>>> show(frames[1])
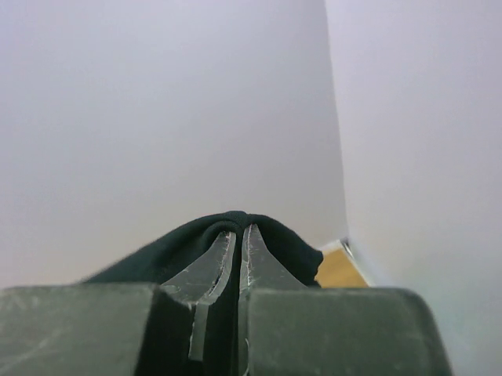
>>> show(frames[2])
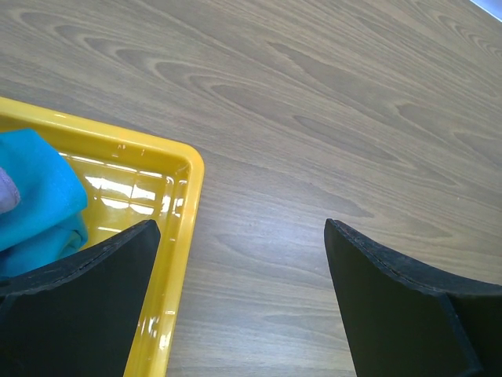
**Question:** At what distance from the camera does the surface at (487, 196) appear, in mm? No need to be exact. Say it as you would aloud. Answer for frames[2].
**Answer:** Four hundred forty-three millimetres.

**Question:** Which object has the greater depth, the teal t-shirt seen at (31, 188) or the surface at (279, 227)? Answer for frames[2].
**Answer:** The surface at (279, 227).

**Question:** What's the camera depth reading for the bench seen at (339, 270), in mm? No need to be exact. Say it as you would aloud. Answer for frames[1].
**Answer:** Seven hundred ninety-one millimetres.

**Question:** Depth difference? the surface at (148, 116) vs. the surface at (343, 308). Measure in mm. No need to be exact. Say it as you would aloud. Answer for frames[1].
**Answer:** Five hundred twenty-one millimetres.

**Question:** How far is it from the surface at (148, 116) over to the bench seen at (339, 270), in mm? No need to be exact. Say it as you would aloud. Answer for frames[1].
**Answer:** Five hundred eighty-one millimetres.

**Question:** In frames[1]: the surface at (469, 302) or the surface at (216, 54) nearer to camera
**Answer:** The surface at (469, 302).

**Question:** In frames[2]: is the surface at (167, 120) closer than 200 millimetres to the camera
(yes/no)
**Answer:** No.

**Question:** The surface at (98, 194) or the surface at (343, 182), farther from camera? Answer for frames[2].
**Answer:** The surface at (343, 182).

